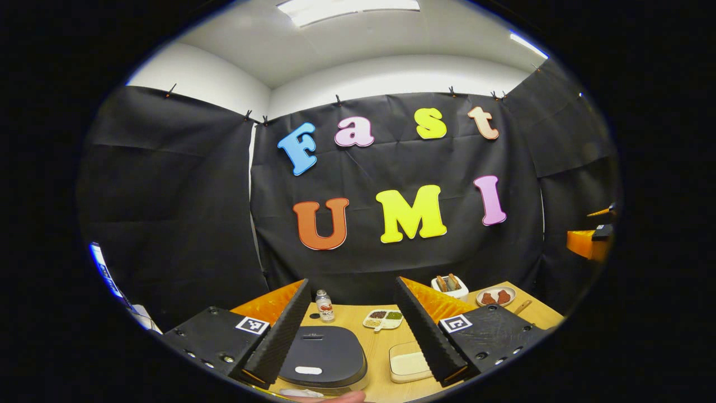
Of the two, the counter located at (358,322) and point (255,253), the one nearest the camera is the counter located at (358,322).
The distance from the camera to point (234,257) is 29.9in.
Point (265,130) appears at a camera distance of 41.8in.
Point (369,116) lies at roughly 37.5in from the camera.
